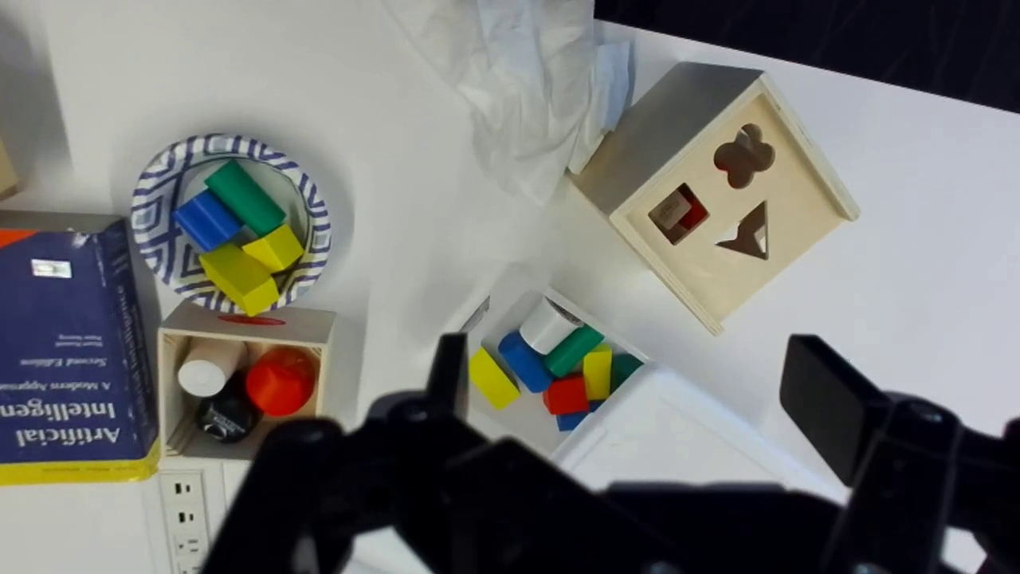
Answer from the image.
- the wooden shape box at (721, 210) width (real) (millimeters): 145
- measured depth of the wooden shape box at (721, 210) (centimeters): 44
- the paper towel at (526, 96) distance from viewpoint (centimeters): 49
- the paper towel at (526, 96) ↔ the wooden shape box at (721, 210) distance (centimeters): 19
